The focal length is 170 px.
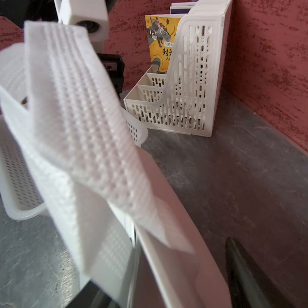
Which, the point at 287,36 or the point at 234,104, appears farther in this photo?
the point at 234,104

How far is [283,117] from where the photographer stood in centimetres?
45.6

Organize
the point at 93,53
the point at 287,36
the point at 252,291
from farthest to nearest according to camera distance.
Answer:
the point at 287,36 > the point at 93,53 > the point at 252,291

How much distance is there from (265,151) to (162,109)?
0.966ft

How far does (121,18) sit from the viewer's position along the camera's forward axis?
623 mm

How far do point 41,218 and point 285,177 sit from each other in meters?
0.55

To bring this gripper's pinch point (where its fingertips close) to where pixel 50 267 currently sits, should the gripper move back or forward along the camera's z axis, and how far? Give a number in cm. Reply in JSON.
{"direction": "forward", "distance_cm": 24.3}

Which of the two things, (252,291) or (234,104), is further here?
(234,104)

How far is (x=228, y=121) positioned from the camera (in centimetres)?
51.5

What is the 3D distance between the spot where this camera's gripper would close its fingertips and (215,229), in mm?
265

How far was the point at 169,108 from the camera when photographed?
46.9 cm

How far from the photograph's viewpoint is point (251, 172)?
0.39 meters

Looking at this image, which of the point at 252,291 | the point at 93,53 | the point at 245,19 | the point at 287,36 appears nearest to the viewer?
the point at 252,291

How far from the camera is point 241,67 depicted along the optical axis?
0.55 meters

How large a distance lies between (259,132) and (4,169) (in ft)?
1.96

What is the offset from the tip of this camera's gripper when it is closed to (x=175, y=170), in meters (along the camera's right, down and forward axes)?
(0.043, -0.012, 0.332)

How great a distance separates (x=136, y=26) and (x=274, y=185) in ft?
2.21

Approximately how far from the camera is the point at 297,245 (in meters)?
0.28

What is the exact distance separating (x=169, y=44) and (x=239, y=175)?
1.383ft

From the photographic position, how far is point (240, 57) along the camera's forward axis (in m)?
0.54

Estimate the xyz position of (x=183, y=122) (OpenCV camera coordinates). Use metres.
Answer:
(0.085, -0.084, 0.482)

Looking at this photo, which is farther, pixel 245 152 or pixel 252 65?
pixel 252 65

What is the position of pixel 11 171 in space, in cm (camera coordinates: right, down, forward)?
(-27.2, 3.2, 37.6)

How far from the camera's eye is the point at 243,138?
0.46 m

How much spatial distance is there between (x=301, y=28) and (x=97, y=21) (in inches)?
17.87

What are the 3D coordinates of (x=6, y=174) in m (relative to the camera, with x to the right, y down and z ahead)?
(-0.266, 0.036, 0.355)

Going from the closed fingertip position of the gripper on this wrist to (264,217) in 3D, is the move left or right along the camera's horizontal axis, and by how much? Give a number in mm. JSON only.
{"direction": "right", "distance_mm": 205}
